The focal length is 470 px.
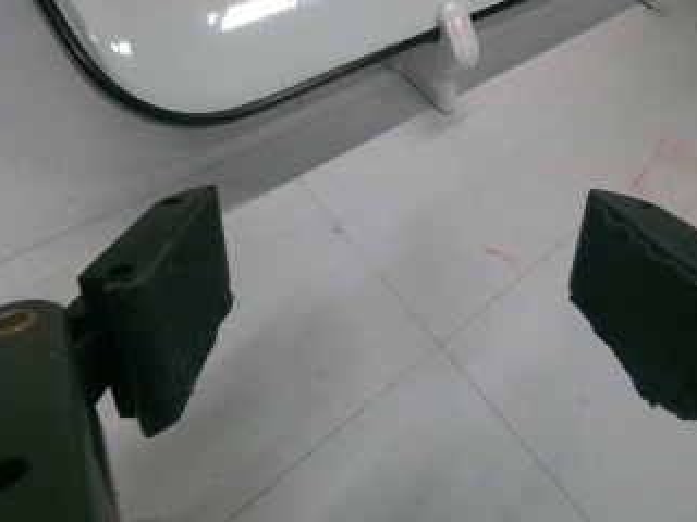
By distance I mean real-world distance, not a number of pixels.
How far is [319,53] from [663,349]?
0.399 feet

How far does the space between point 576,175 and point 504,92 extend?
4.9cm

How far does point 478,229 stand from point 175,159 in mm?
107

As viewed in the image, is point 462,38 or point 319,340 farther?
point 462,38

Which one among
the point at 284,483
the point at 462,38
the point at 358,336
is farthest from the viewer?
the point at 462,38

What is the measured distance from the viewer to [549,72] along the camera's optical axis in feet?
0.707

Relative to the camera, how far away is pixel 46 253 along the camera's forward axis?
5.49 inches

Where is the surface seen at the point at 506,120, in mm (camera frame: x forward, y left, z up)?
(196, -67, 59)

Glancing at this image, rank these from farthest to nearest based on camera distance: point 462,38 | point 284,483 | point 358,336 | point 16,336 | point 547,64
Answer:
1. point 547,64
2. point 462,38
3. point 358,336
4. point 284,483
5. point 16,336

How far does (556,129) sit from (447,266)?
91mm

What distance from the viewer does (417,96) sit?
0.194 m

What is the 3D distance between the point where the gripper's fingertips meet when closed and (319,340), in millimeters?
46

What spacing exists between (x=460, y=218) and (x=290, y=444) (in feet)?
0.310

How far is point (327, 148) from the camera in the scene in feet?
0.569

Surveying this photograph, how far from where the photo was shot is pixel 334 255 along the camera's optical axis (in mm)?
153

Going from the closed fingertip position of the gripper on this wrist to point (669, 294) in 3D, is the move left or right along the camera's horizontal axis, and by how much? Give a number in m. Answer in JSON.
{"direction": "right", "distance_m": 0.042}

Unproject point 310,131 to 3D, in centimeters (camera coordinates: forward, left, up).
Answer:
(17.7, 1.4, 4.8)

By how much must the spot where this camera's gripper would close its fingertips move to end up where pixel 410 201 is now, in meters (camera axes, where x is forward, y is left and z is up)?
(0.061, -0.012, 0.017)

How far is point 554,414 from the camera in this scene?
139 mm

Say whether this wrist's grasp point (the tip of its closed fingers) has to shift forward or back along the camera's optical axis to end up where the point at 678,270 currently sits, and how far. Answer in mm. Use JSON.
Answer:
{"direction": "back", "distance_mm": 35}

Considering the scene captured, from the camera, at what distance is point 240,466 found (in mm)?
120

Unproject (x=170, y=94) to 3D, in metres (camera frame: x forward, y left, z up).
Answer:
(0.126, 0.046, 0.044)

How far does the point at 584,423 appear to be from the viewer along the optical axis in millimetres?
139

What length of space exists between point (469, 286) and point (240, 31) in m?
0.103

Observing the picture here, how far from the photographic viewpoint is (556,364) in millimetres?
146

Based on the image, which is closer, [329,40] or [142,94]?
[142,94]
